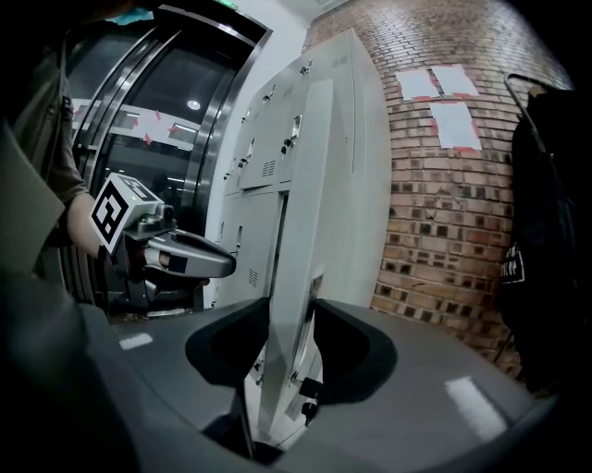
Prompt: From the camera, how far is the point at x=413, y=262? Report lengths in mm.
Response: ~484mm

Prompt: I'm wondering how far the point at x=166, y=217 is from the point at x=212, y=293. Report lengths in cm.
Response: ~102.6cm

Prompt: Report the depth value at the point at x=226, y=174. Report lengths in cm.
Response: ~82.5cm

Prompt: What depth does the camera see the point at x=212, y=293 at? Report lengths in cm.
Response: ~93.3cm

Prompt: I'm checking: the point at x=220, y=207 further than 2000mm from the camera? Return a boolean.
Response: false

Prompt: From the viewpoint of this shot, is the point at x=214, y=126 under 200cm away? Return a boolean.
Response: true

